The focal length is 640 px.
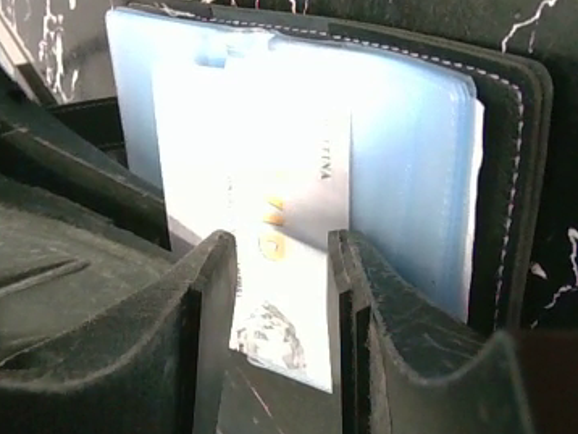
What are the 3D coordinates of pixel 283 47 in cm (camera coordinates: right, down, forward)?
(-0.1, -3.7, 13.7)

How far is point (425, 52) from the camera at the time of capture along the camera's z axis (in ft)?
0.39

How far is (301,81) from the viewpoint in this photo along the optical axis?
0.447 ft

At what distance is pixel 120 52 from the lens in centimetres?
17.7

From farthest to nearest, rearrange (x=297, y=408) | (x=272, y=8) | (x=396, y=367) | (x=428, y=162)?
(x=297, y=408) → (x=272, y=8) → (x=428, y=162) → (x=396, y=367)

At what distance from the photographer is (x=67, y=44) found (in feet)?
1.05

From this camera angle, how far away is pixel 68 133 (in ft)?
0.61

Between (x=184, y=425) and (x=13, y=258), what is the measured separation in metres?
0.10

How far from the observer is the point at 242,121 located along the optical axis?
15.3cm

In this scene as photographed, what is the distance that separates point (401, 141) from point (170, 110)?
7.2 cm

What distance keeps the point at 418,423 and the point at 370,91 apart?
8.5 cm

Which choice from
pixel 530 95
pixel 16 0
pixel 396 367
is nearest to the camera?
pixel 396 367

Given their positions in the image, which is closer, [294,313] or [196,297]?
[196,297]

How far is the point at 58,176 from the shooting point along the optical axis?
177 millimetres

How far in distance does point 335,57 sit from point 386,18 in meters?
0.01

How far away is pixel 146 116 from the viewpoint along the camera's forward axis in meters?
0.18

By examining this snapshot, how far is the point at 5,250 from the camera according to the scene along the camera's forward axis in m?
0.17

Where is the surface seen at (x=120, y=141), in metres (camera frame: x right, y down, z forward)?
(-0.057, -0.026, 0.216)

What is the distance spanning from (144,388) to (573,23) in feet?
0.26

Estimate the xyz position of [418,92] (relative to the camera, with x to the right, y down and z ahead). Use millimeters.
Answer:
(24, -23, 116)

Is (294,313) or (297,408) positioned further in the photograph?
(297,408)

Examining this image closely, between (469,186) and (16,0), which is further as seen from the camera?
(16,0)

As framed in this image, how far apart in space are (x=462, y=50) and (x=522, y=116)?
0.061ft
